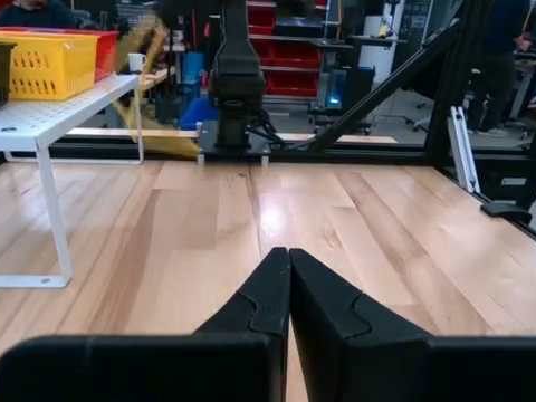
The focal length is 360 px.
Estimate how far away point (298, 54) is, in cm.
370.2
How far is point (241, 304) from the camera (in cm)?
7.1
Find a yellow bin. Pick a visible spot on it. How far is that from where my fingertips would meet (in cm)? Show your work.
Where the fingertips would meet: at (289, 267), depth ≈ 11.0 cm
Yellow bin: at (50, 56), depth ≈ 33.2 cm
Ahead = object depth - fingertip depth = 33.2 - 11.0 = 22.2 cm
Right of the fingertips ≈ -20.1 cm
Down from the fingertips ≈ -15.6 cm
Distance = sqrt(ahead^2 + right^2 + down^2) = sqrt(22.2^2 + (-20.1)^2 + (-15.6)^2) = 33.8 cm
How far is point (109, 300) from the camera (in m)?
0.305
